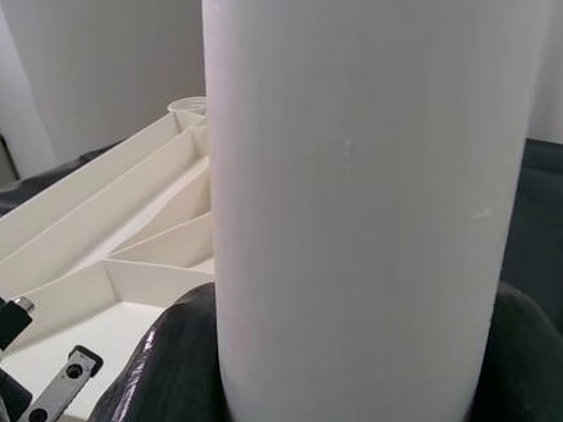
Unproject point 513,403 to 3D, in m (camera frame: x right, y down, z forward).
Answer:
(0.027, 0.022, 0.058)

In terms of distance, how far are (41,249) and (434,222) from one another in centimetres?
38.1

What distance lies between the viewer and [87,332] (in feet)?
1.031

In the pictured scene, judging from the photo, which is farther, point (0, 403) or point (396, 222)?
point (0, 403)

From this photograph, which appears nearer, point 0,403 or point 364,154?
point 364,154

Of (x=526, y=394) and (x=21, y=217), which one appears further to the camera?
(x=21, y=217)

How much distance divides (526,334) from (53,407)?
0.134 metres

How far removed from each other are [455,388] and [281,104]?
1.49 inches

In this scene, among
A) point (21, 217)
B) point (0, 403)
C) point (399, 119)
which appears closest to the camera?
point (399, 119)

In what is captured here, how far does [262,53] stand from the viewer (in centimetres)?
5.4

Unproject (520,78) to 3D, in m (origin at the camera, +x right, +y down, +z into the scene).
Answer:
(0.025, -0.014, 0.055)

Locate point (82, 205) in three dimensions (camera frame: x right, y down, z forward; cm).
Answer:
(-16.4, -0.4, 43.2)

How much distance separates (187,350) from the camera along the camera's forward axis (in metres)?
0.064

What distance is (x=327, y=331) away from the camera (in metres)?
0.055

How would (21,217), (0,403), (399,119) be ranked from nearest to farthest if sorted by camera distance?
(399,119) → (0,403) → (21,217)

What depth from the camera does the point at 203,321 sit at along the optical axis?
6.9 centimetres

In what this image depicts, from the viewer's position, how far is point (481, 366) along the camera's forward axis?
64 mm

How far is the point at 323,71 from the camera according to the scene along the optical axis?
52 millimetres

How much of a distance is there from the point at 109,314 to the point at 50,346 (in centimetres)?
4.0

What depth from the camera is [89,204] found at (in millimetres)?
436

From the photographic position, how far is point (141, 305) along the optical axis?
0.339 metres
